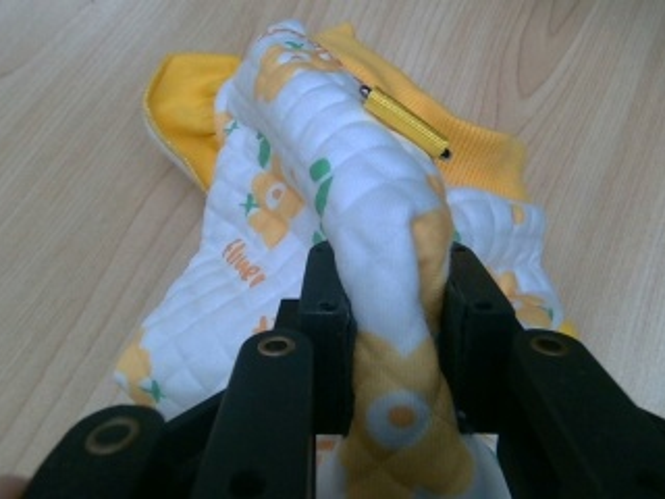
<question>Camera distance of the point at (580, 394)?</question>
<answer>I'd estimate 6.0 centimetres.</answer>
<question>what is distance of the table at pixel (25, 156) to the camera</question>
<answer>About 20.3 centimetres from the camera.</answer>
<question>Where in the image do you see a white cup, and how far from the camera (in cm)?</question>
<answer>There isn't a white cup in this view.</answer>
